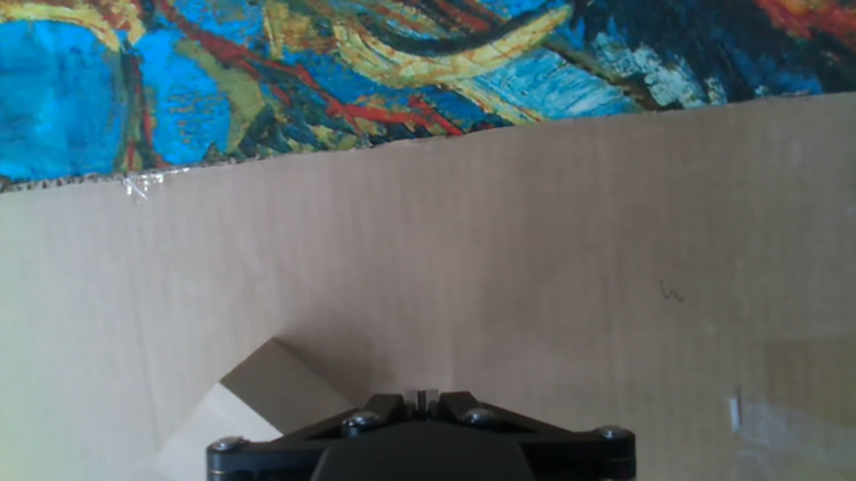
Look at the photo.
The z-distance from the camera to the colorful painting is 28 cm.
